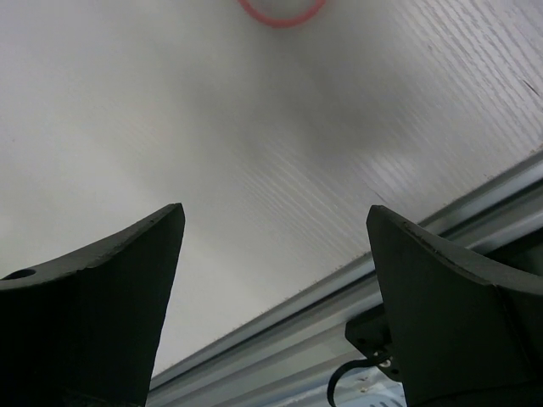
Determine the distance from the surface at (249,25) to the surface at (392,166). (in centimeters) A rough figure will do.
approximately 12 centimeters

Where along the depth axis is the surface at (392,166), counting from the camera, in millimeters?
approximately 206 millimeters

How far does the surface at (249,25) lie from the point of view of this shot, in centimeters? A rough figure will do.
approximately 20 centimeters

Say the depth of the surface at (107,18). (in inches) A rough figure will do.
approximately 9 inches

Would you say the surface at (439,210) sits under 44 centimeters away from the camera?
yes

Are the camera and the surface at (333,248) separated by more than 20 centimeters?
yes

